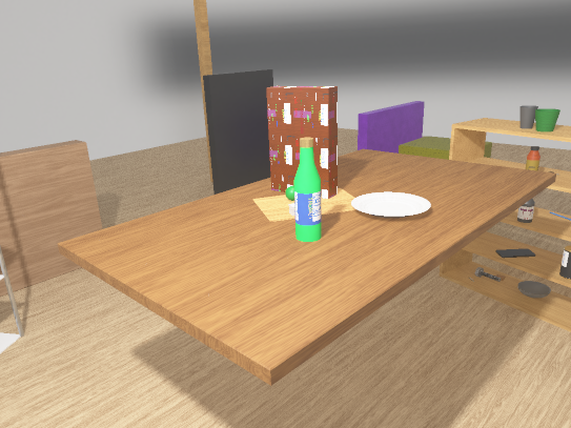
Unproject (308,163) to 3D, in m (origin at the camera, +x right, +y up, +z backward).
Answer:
(0.050, 0.110, -1.033)

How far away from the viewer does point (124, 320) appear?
2.085 m

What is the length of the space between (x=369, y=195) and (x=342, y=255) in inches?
14.83

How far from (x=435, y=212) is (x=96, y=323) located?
1.568 metres

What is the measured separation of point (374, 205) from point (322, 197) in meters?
0.166

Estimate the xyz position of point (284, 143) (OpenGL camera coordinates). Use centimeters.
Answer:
(-0.3, 20.9, -140.3)

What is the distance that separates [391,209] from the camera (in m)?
1.254

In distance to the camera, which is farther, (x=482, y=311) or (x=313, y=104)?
(x=482, y=311)

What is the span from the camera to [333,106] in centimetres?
131.3

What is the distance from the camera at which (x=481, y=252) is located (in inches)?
84.95

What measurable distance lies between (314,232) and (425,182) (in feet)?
1.905

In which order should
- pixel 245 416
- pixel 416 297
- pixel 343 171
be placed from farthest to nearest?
pixel 416 297 → pixel 343 171 → pixel 245 416

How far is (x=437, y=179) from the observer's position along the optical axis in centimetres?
152.7

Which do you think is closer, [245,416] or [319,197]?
[319,197]

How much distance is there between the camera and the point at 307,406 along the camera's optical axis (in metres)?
1.545

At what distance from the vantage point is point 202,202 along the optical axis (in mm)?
1394

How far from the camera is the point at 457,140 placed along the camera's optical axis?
216.7cm
